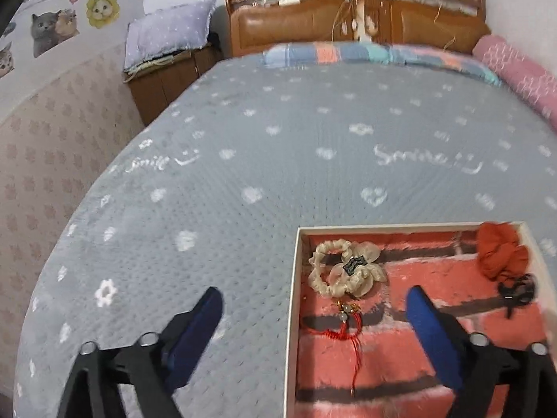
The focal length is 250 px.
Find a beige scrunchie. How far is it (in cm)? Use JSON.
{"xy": [356, 285], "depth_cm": 24.3}
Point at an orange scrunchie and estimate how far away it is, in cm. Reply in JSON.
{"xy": [503, 259], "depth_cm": 21.9}
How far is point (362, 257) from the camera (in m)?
0.269
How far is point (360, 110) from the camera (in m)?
0.576
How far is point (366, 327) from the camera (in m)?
0.234
